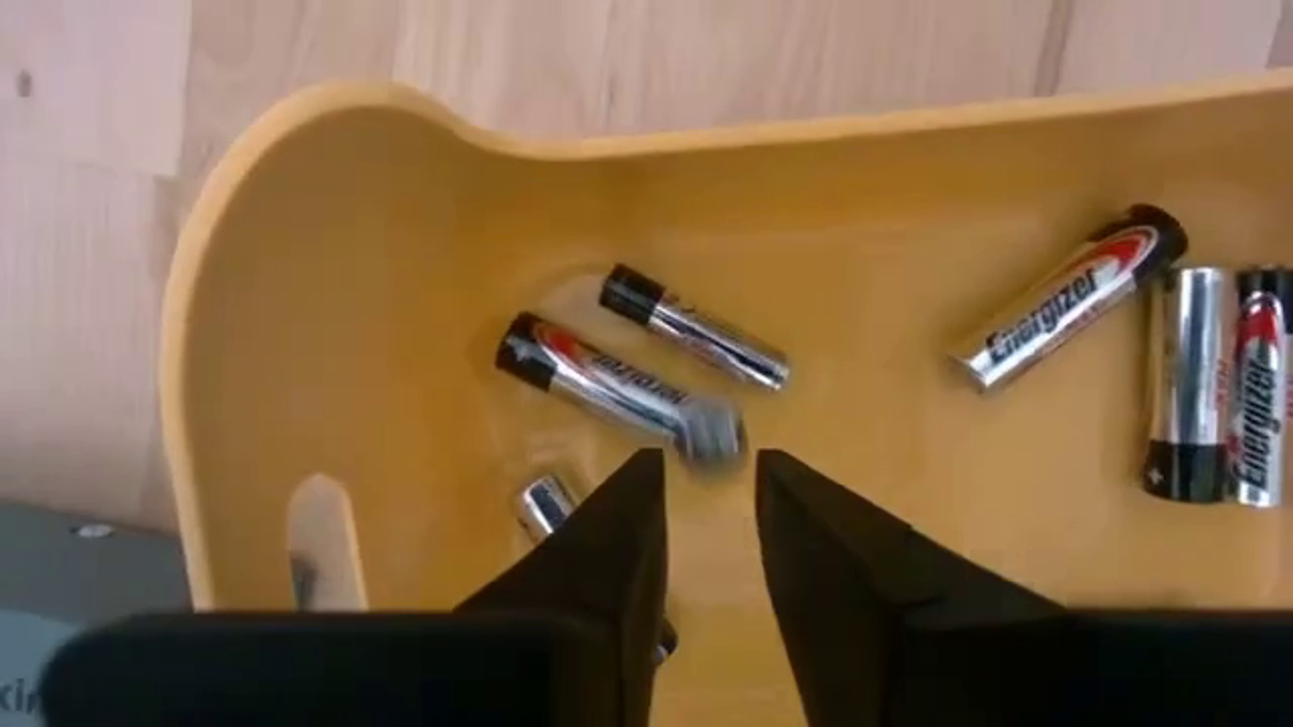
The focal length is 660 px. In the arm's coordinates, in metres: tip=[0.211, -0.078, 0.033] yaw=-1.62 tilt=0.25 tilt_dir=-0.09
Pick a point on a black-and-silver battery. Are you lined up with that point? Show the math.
Black-and-silver battery: pixel (546, 501)
Going straight down, the gripper lands at: (696, 439)
Error right in the picture ≈ -0.034 m
Error up in the picture ≈ -0.015 m
Picture right, in the arm's axes = (cos(yaw), sin(yaw)) = (cos(-1.62), sin(-1.62)) = (-0.049, -0.999)
Picture up, in the arm's axes = (-sin(yaw), cos(yaw)) = (0.999, -0.049)
Move = error right * picture right + error up * picture up = -0.034 * (-0.049, -0.999) + (-0.015) * (0.999, -0.049) = (-0.013, 0.035) m
Goal = tip + move = (0.211, -0.078) + (-0.013, 0.035) = (0.198, -0.043) m
Distance to move = sqrt((-0.013)^2 + 0.035^2) = 0.037 m
Lined up (within 0.02 m)? 0.037 >= 0.02, so no
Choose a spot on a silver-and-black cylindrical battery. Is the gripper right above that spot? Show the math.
Silver-and-black cylindrical battery: pixel (1192, 295)
Going straight down, the gripper lands at: (696, 439)
Error right in the picture ≈ 0.100 m
Error up in the picture ≈ 0.032 m
Picture right, in the arm's axes = (cos(yaw), sin(yaw)) = (cos(-1.62), sin(-1.62)) = (-0.049, -0.999)
Picture up, in the arm's axes = (-sin(yaw), cos(yaw)) = (0.999, -0.049)
Move = error right * picture right + error up * picture up = 0.100 * (-0.049, -0.999) + 0.032 * (0.999, -0.049) = (0.027, -0.101) m
Goal = tip + move = (0.211, -0.078) + (0.027, -0.101) = (0.238, -0.179) m
Distance to move = sqrt(0.027^2 + (-0.101)^2) = 0.105 m
Lined up (within 0.02 m)? 0.105 >= 0.02, so no
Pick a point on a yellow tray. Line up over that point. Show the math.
Yellow tray: pixel (392, 225)
Going straight down, the gripper lands at: (696, 439)
Error right in the picture ≈ -0.051 m
Error up in the picture ≈ 0.043 m
Picture right, in the arm's axes = (cos(yaw), sin(yaw)) = (cos(-1.62), sin(-1.62)) = (-0.049, -0.999)
Picture up, in the arm's axes = (-sin(yaw), cos(yaw)) = (0.999, -0.049)
Move = error right * picture right + error up * picture up = -0.051 * (-0.049, -0.999) + 0.043 * (0.999, -0.049) = (0.045, 0.049) m
Goal = tip + move = (0.211, -0.078) + (0.045, 0.049) = (0.256, -0.029) m
Distance to move = sqrt(0.045^2 + 0.049^2) = 0.067 m
Lined up already (within 0.02 m)? 0.067 >= 0.02, so no
